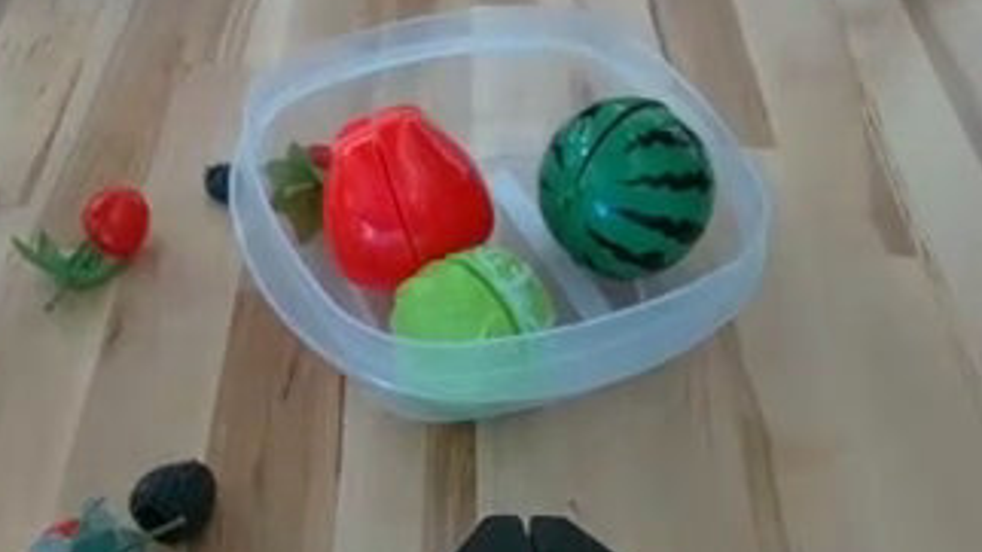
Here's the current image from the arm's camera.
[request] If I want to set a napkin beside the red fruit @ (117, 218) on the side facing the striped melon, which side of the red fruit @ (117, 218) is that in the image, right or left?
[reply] Right.
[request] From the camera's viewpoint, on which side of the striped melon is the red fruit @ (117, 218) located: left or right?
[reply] Left.
